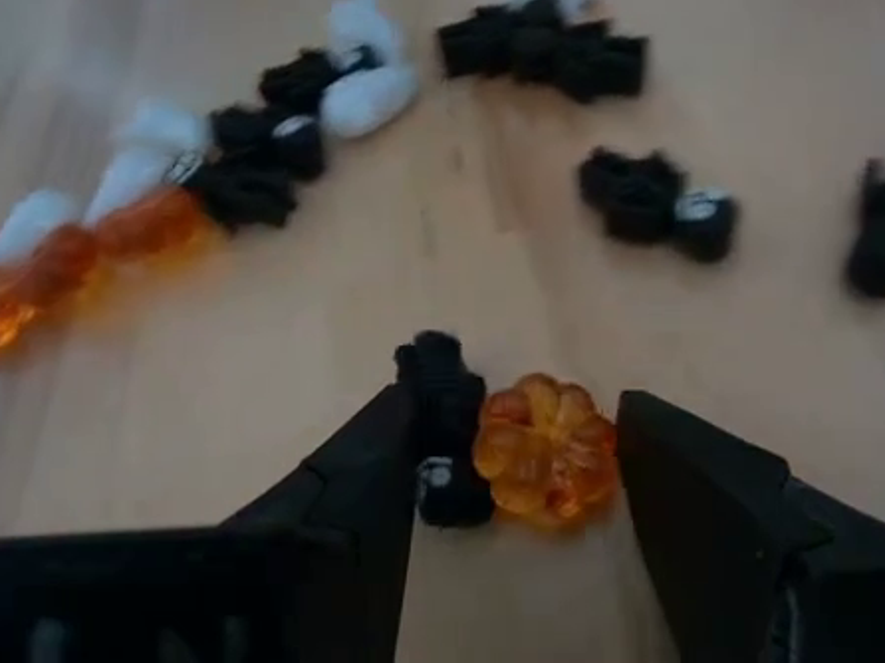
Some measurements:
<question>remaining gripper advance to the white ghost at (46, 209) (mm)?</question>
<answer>approx. 63 millimetres</answer>
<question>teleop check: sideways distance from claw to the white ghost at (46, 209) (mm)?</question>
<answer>124 millimetres to the left</answer>
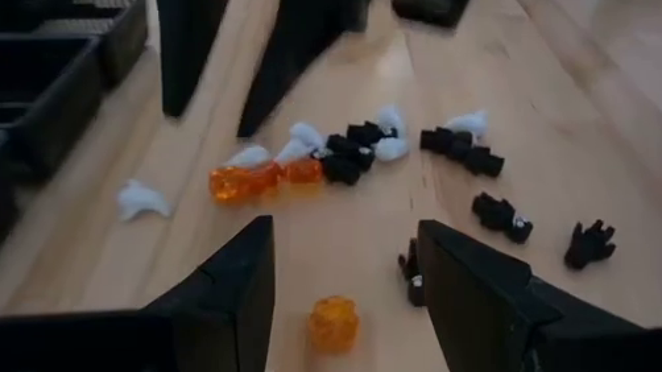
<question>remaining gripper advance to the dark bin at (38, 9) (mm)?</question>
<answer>approx. 332 millimetres</answer>
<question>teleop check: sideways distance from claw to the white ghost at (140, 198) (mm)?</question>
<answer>121 millimetres to the left</answer>
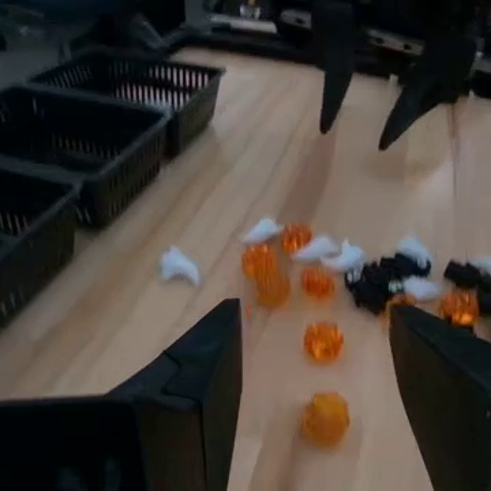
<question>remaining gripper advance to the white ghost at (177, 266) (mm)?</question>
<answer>approx. 168 millimetres</answer>
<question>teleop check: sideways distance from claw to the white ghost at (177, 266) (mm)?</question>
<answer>88 millimetres to the left</answer>
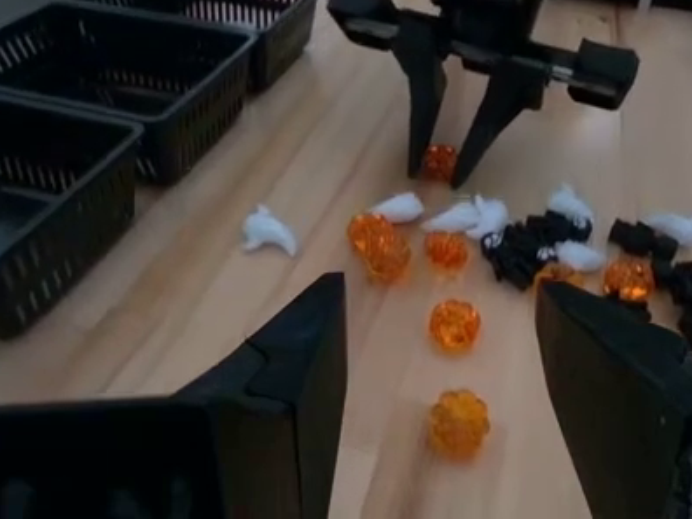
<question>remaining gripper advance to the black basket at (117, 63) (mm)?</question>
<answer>approx. 305 millimetres</answer>
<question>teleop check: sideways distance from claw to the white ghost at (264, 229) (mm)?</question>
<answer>88 millimetres to the left</answer>
